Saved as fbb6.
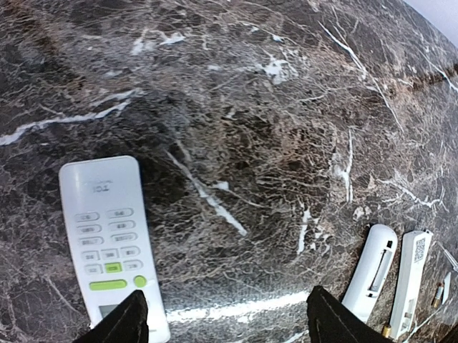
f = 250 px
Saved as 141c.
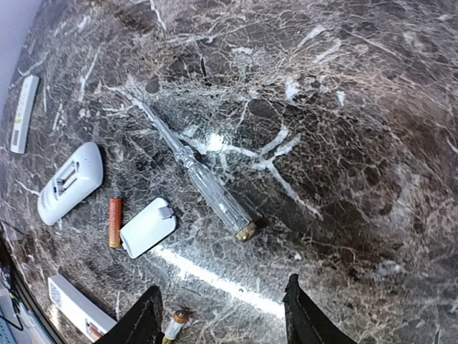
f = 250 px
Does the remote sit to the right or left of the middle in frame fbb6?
Left
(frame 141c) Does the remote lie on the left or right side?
Left
